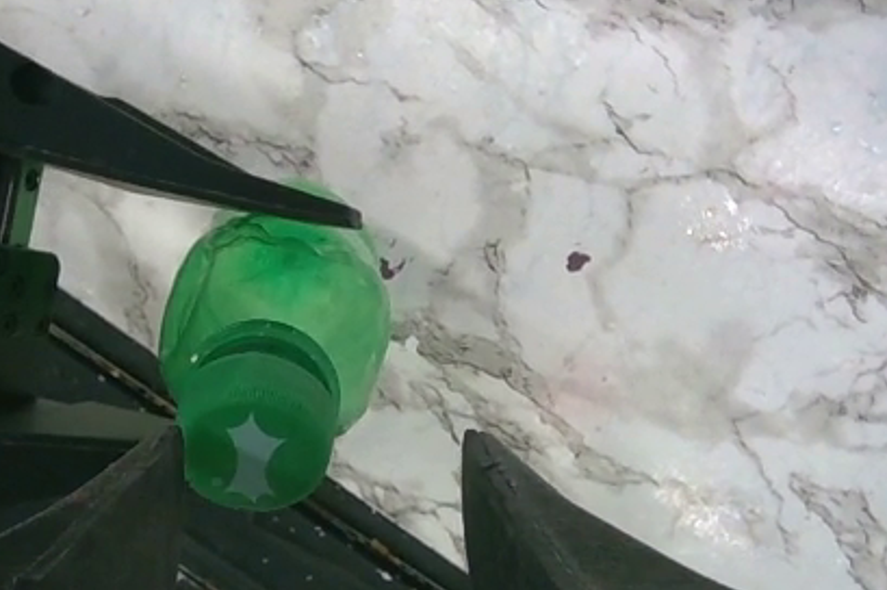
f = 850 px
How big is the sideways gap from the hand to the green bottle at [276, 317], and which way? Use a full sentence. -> To be in line with the green bottle at [276, 317], the fingertips should slide 1.1 centimeters to the left.
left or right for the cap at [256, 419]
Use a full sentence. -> To reach the cap at [256, 419], the hand has to go left.
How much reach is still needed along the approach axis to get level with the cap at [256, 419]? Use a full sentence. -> In the pointing direction, the distance still to close between the jaws and the cap at [256, 419] is 0.6 centimeters.
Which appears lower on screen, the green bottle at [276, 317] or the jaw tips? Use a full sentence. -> In the photo, the jaw tips appear lower than the green bottle at [276, 317].
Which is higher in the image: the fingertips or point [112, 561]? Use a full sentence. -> In the image, the fingertips appear higher than point [112, 561].
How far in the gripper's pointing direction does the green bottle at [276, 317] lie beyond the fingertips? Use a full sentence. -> The axial distance from the jaws to the green bottle at [276, 317] is 4.3 centimeters.
